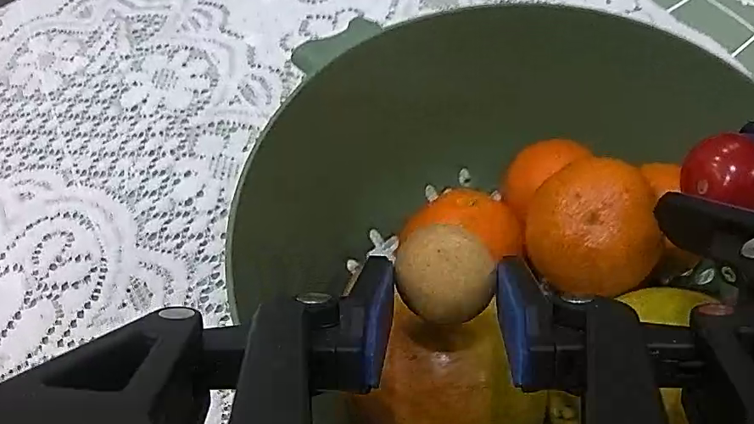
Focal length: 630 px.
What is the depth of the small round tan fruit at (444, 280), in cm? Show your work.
Real size ≈ 2.4 cm
Opposite edges: (444, 224), (444, 324)
Apparent size = 324 - 224 = 100 px
Depth = focal length × real size / apparent size = 630 × 2.4 / 100 = 15.1 cm
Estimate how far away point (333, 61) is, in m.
0.209
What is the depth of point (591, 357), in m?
0.085
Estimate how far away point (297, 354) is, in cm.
8.5
